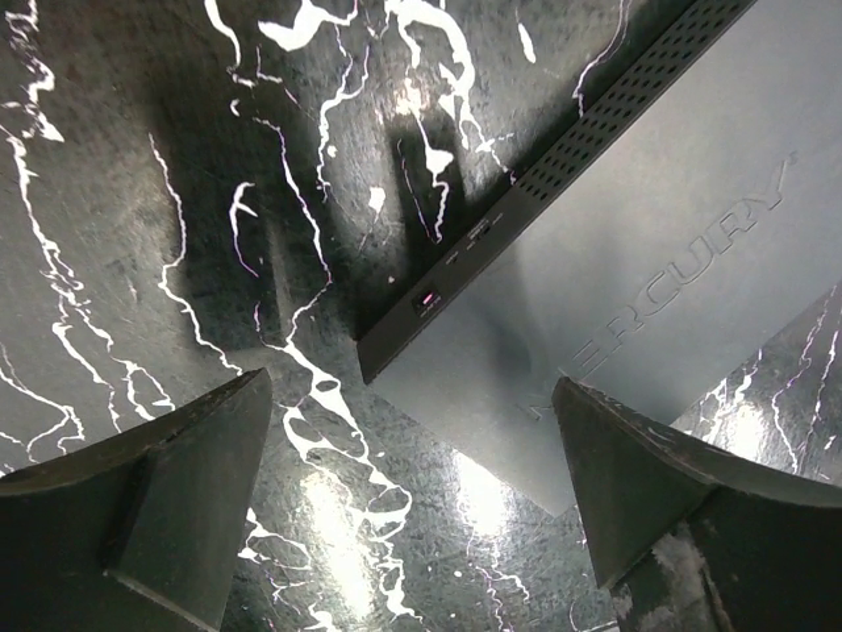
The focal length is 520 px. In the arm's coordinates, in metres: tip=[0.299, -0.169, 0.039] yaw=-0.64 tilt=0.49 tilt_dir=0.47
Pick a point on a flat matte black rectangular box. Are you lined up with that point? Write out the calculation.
Flat matte black rectangular box: pixel (633, 289)
Where the gripper would land: (414, 382)
Offset right in the picture ≈ 0.067 m
Offset up in the picture ≈ 0.026 m
Picture right, in the arm's axes = (cos(yaw), sin(yaw)) = (cos(-0.64), sin(-0.64)) = (0.802, -0.597)
Picture up, in the arm's axes = (-sin(yaw), cos(yaw)) = (0.597, 0.802)
Move = offset right × picture right + offset up × picture up = 0.067 × (0.802, -0.597) + 0.026 × (0.597, 0.802) = (0.069, -0.019) m
New position = tip + move = (0.299, -0.169) + (0.069, -0.019) = (0.368, -0.188) m
Length of the move = √(0.069² + (-0.019)²) = 0.072 m
Lined up (within 0.02 m)? 0.072 ≥ 0.02, so no
